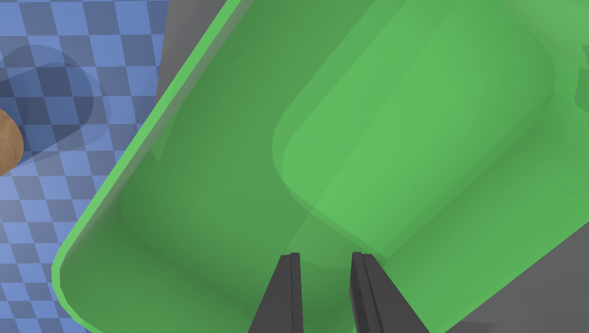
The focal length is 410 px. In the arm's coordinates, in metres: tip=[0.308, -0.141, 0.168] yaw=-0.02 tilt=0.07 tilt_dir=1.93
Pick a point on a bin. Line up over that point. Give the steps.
Bin: pixel (342, 164)
Going straight down, the gripper lands at: (313, 149)
Gap right in the image ≈ 0.014 m
Gap up in the image ≈ -0.008 m
Image right, in the arm's axes = (cos(yaw), sin(yaw)) = (cos(-0.02), sin(-0.02)) = (1.000, -0.020)
Image up, in the arm's axes = (-sin(yaw), cos(yaw)) = (0.020, 1.000)
Move = gap right · image right + gap up · image up = 0.014 · (1.000, -0.020) + (-0.008) · (0.020, 1.000) = (0.014, -0.008) m
Target = tip + move = (0.308, -0.141) + (0.014, -0.008) = (0.322, -0.149) m
Length of the move = √(0.014² + (-0.008)²) = 0.016 m
Lined up before the move (within 0.02 m)? 0.016 < 0.02, so yes
